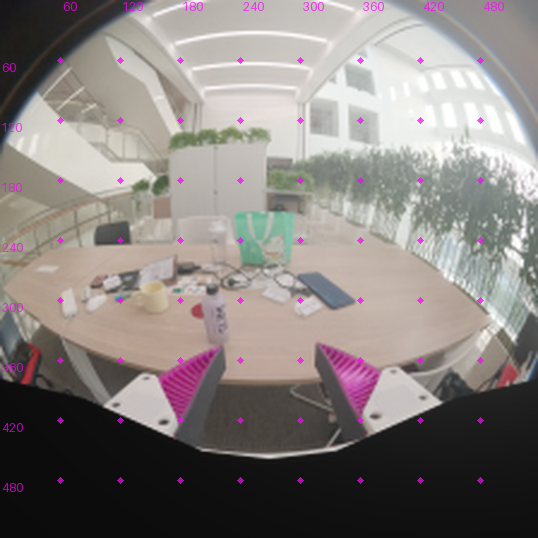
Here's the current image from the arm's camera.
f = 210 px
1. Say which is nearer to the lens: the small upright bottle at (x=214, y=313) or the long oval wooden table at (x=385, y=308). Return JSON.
{"answer": "small upright bottle"}
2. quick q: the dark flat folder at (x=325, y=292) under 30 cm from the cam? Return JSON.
{"answer": false}
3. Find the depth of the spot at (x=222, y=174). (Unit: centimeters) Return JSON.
{"answer_cm": 290}
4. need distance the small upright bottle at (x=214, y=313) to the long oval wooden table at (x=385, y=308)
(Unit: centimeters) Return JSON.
{"answer_cm": 63}
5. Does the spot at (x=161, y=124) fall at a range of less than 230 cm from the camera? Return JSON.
{"answer": false}
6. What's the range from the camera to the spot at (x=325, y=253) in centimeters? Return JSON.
{"answer_cm": 129}
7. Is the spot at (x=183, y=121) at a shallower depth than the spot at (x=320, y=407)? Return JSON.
{"answer": false}
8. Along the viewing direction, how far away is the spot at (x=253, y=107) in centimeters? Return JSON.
{"answer_cm": 595}
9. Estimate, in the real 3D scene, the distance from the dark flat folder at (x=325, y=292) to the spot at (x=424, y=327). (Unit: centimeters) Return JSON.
{"answer_cm": 44}
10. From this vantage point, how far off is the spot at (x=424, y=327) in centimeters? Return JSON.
{"answer_cm": 59}
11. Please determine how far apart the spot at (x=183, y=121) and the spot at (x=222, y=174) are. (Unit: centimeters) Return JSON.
{"answer_cm": 526}
